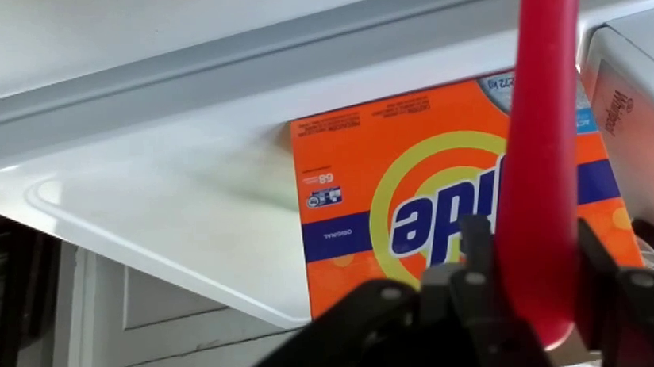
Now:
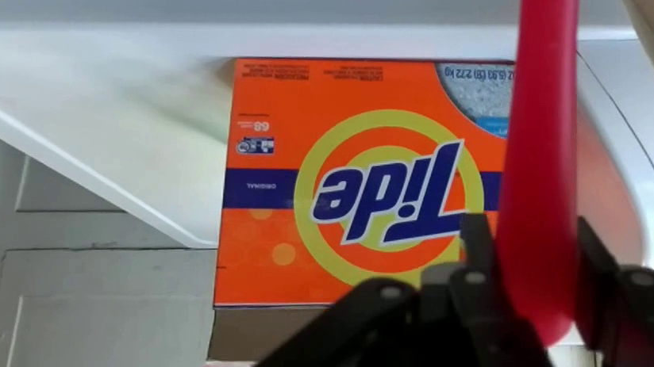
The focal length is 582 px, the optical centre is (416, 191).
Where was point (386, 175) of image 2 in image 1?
[455, 196]
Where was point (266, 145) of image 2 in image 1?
[334, 195]
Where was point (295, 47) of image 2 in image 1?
[341, 97]
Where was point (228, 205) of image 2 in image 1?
[310, 259]
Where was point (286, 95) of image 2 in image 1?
[342, 144]
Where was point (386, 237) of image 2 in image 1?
hidden
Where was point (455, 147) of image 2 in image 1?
hidden
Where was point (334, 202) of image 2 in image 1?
[410, 234]
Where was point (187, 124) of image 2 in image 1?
[259, 200]
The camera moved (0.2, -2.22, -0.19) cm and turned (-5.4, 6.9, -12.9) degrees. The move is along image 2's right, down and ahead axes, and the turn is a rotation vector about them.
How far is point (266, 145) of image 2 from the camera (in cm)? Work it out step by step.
In image 1: (334, 195)
Lens distortion: small
Corrected for the turn = (334, 195) rotated by (5.4, -6.9, 12.9) degrees = (268, 113)
Shift in y = 113 − 145 = -32 px
Pixels from centre = 113 − 191 = -78 px
Depth = (focal length × move down − pixels from centre × move ahead) / shift = (582 × (-2.22) − (-78) × (-0.19)) / (-32) = (-1292.04 − 14.82) / (-32) = -1306.86 / (-32) = 40.8 cm
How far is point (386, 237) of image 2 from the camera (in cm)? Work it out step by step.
In image 1: hidden, so can't triangulate
Estimated depth ≈ 39.7 cm
